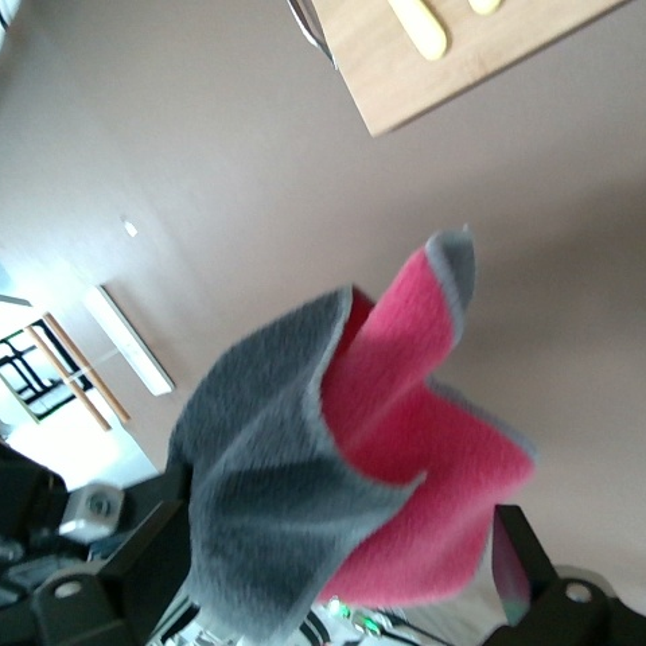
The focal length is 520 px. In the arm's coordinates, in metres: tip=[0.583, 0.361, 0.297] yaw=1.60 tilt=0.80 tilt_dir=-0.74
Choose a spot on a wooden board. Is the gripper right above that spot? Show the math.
Wooden board: at (393, 84)
Spot straight below the gripper: (353, 505)
Error right in the image ≈ -0.170 m (as if seen from straight overhead; perspective puts the point's pixel right of the landing spot)
Error up in the image ≈ 0.052 m
Image right, in the arm's axes = (cos(yaw), sin(yaw)) = (cos(1.60), sin(1.60)) = (-0.029, 1.000)
Image up, in the arm's axes = (-sin(yaw), cos(yaw)) = (-1.000, -0.029)
Move = error right · image right + error up · image up = -0.170 · (-0.029, 1.000) + 0.052 · (-1.000, -0.029) = (-0.047, -0.172) m
Target = tip + move = (0.583, 0.361) + (-0.047, -0.172) = (0.536, 0.189) m
Length of the move = √((-0.047)² + (-0.172)²) = 0.178 m
Lined up (within 0.02 m)? 0.178 ≥ 0.02, so no
